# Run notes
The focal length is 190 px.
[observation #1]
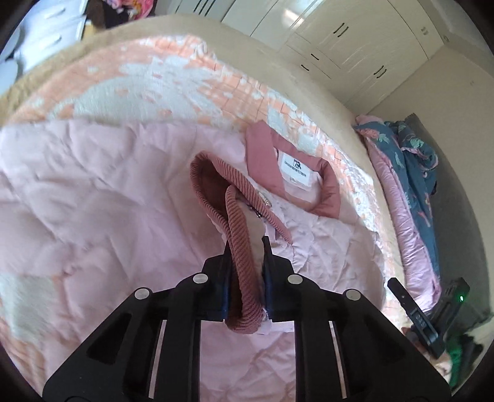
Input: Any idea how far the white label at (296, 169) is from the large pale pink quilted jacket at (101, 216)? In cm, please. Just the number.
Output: 31.5
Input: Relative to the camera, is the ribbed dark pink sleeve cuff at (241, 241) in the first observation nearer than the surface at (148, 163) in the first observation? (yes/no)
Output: yes
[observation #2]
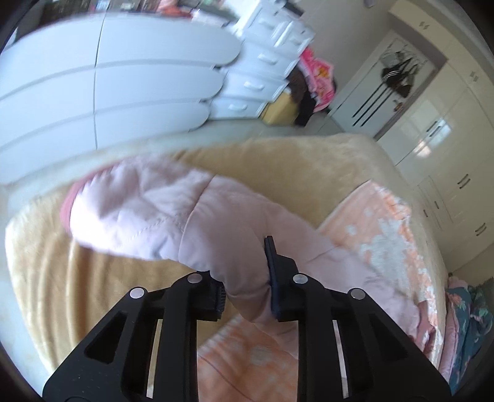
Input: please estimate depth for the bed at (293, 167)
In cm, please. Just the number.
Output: 36.1
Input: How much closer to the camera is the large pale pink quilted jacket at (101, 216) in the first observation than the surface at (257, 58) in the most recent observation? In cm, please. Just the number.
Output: 71.0
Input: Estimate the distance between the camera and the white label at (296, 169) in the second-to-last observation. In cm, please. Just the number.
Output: 34.7
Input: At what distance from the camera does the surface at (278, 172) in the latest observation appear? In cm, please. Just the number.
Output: 33.0
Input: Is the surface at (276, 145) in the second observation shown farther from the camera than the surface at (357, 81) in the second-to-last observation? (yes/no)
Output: no
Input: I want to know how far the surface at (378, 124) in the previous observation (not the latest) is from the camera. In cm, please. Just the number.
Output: 106.4
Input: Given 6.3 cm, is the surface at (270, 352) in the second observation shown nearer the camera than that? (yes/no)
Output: no
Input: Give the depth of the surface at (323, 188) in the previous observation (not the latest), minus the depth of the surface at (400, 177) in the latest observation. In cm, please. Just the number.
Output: -67.4
